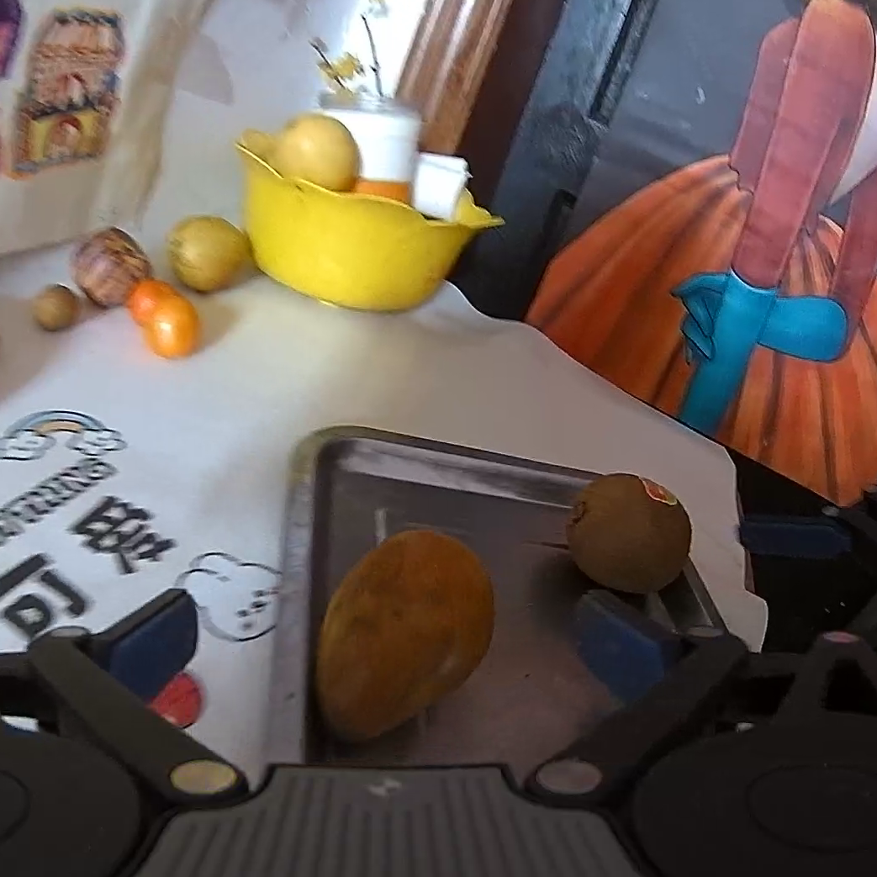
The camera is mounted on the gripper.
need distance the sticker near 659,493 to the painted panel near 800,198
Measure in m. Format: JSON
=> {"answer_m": 0.612}
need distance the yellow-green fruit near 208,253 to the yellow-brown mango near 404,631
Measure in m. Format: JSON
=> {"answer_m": 0.317}
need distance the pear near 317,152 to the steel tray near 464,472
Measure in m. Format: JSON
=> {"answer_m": 0.223}
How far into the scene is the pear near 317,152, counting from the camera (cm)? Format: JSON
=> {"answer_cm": 36.7}
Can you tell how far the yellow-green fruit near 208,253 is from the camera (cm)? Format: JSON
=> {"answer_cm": 40.0}
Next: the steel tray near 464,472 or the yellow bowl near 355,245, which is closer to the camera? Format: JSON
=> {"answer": "steel tray"}
